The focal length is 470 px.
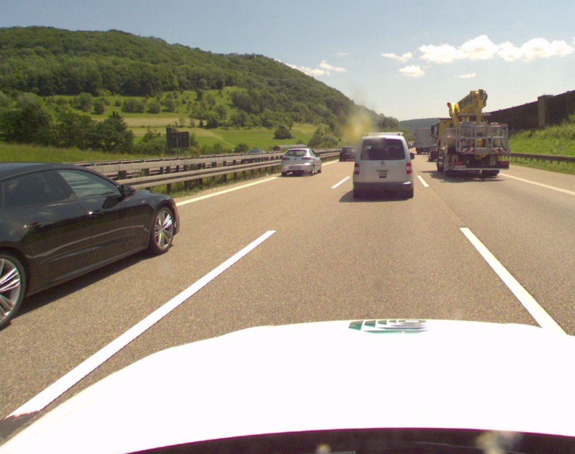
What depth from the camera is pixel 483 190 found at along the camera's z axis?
14.3 meters

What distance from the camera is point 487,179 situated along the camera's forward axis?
18272 millimetres

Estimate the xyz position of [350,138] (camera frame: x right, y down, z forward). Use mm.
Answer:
(10327, -13965, 75748)

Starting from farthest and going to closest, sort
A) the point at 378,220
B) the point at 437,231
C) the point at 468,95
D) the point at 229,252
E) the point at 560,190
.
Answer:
the point at 468,95
the point at 560,190
the point at 378,220
the point at 437,231
the point at 229,252

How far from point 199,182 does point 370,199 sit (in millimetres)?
8503

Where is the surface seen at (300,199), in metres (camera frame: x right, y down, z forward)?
(0.43, -0.78, 13.88)

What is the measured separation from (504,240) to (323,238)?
2.92 m

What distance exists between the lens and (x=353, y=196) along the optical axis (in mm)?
13179

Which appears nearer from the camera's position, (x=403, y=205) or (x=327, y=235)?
(x=327, y=235)

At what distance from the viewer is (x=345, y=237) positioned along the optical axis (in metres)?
7.90

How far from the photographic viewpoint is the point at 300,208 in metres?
11.9

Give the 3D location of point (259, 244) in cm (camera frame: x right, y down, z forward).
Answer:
(-37, 25, 775)

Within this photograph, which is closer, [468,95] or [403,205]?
[403,205]

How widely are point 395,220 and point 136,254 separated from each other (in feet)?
15.9

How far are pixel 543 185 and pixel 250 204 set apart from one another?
982 cm

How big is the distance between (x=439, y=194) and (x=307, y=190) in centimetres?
474

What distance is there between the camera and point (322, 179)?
21341 millimetres

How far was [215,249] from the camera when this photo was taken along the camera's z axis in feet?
24.9

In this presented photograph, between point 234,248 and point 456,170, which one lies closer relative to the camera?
point 234,248

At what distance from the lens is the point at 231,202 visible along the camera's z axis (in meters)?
13.8

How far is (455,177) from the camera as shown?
1871 centimetres

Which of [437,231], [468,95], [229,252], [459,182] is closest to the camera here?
[229,252]

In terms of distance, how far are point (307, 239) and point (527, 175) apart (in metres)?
16.0
